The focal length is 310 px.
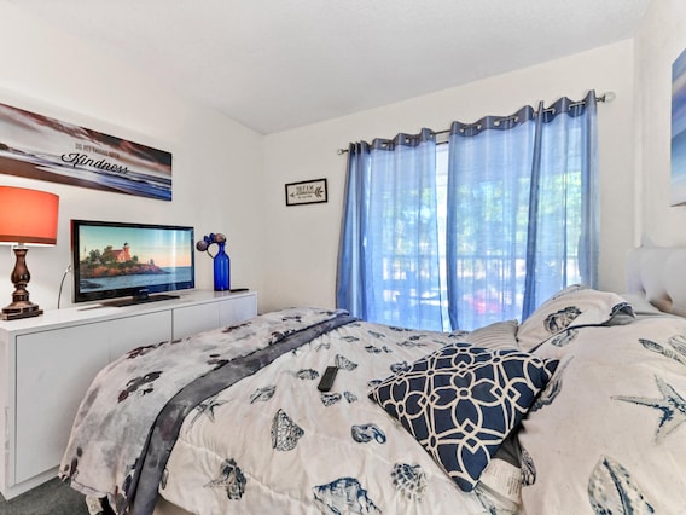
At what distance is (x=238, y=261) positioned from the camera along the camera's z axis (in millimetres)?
3234

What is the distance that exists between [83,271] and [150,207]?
75cm

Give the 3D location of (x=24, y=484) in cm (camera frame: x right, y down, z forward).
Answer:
(-144, 103, 141)

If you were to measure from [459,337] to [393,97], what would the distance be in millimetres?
2111

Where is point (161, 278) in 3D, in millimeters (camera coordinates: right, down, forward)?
(-1383, 161, 2350)

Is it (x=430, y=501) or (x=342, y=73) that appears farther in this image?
(x=342, y=73)

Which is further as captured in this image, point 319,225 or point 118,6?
point 319,225

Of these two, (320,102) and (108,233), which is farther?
(320,102)

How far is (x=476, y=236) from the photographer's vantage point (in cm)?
238

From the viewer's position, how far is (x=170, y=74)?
2.37 metres

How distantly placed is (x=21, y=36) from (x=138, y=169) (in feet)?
2.88

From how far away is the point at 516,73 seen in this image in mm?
2270

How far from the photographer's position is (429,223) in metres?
2.59

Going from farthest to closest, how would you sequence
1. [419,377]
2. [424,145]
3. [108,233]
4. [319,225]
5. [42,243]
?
[319,225] > [424,145] > [108,233] > [42,243] > [419,377]

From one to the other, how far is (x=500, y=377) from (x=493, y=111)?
227cm

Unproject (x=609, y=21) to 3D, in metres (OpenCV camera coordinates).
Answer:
(1.58, -1.40, 1.79)

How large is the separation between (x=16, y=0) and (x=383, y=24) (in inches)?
81.0

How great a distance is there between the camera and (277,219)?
11.4 feet

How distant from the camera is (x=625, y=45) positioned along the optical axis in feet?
6.41

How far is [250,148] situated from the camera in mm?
3385

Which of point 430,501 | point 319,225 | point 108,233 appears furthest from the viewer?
point 319,225

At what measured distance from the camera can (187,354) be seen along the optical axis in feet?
4.28

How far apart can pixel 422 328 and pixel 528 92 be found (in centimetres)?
199
